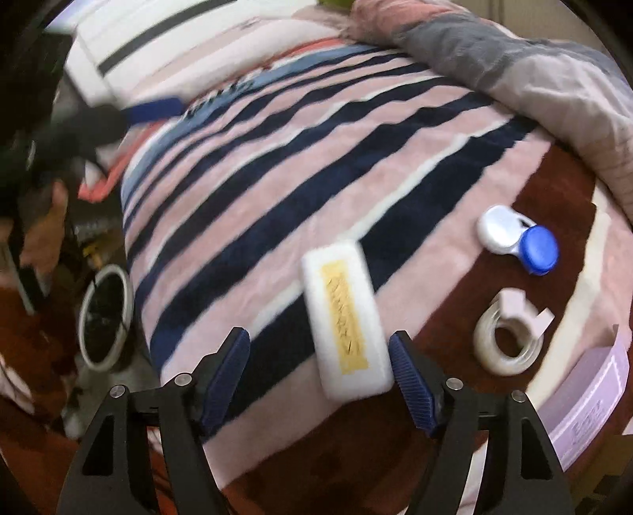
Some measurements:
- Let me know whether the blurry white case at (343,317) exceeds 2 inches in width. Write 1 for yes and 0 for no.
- 0
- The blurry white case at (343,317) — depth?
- 12 centimeters.
